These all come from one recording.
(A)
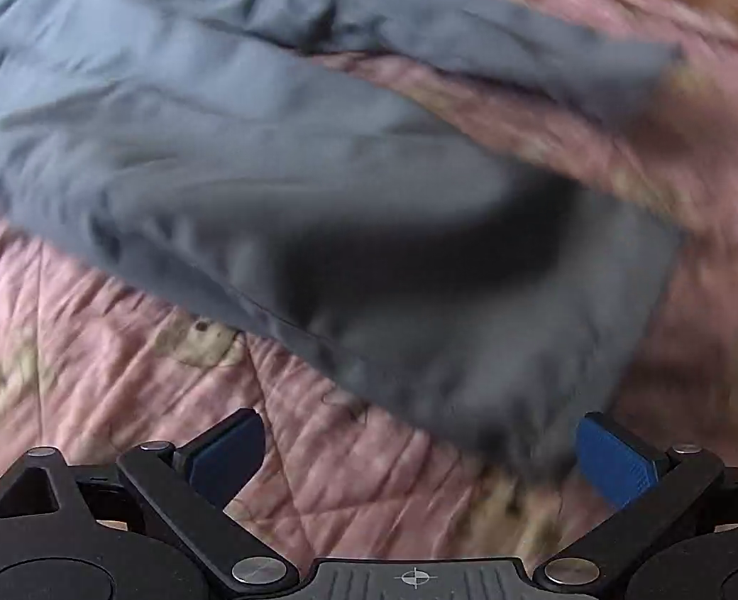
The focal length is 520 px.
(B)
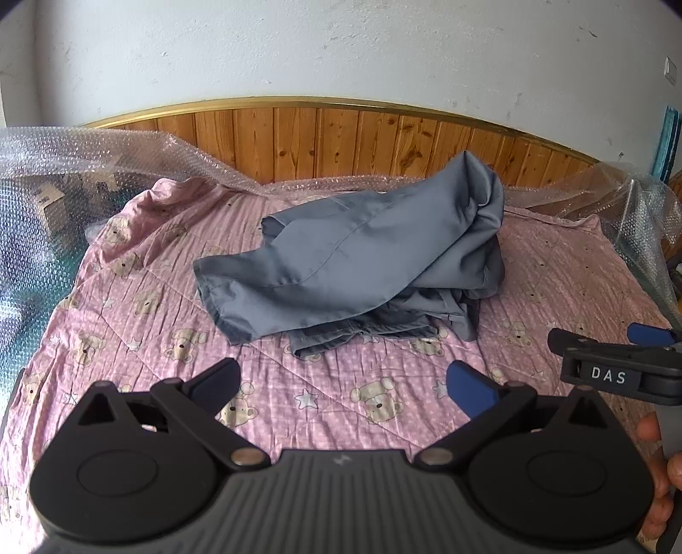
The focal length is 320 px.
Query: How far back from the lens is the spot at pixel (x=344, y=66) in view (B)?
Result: Around 0.521 meters.
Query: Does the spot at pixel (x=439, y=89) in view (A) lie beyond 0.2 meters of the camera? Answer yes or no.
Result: Yes.
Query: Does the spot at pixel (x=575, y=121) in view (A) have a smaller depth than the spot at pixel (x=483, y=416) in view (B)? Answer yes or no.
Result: No.
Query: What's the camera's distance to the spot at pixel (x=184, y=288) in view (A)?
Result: Around 0.282 meters.
